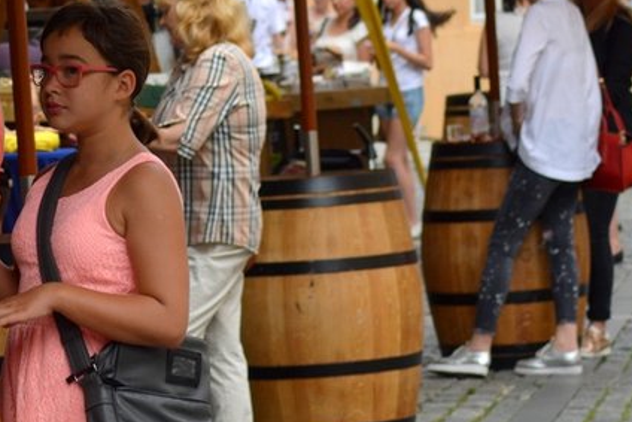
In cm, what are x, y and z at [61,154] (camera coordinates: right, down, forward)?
(-86, -19, 781)

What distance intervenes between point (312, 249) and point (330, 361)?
1.37 feet

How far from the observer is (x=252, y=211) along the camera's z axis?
7.80 meters

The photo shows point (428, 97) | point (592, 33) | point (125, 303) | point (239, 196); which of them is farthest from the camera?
point (428, 97)

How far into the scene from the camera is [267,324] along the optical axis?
8.48 meters

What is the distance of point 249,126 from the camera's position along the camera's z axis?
310 inches

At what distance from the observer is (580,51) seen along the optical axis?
10391 mm

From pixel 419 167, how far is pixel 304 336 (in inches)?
223

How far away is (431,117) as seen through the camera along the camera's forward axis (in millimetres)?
31252

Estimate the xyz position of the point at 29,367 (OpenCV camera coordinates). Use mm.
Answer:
(-584, 319, 4688)

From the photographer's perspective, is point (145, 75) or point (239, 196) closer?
point (145, 75)

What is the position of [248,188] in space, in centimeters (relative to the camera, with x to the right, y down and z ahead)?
(-23, -8, 780)

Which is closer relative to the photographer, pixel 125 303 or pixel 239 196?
pixel 125 303

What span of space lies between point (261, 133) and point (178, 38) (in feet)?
1.42

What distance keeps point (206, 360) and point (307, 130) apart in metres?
4.49

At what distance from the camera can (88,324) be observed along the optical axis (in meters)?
4.59

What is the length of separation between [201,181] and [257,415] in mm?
1256

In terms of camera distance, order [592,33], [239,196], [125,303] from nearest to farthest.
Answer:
[125,303]
[239,196]
[592,33]

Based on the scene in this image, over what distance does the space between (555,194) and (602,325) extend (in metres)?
1.08

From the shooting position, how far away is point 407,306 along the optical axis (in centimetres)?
856

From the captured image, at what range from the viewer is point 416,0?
716 inches

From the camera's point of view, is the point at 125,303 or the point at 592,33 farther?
the point at 592,33

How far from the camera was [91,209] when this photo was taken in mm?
4695
